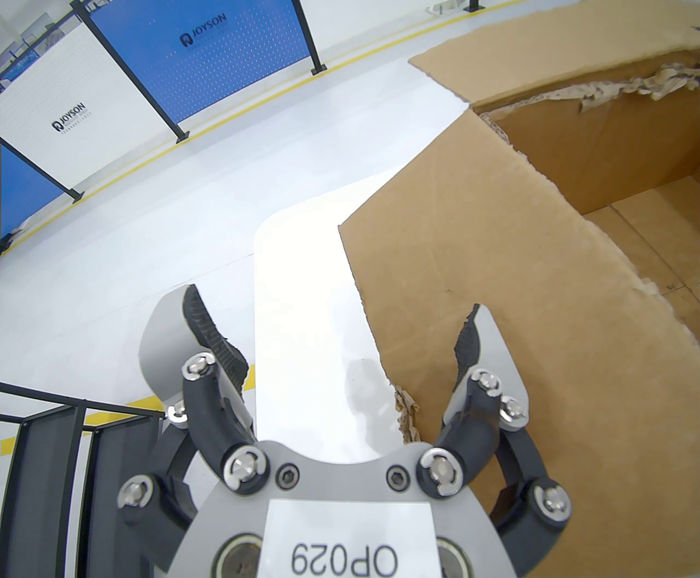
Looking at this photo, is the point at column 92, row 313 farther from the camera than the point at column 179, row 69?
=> No.
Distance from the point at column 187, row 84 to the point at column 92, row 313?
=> 2.02 m.
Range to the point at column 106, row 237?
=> 1.93 m.
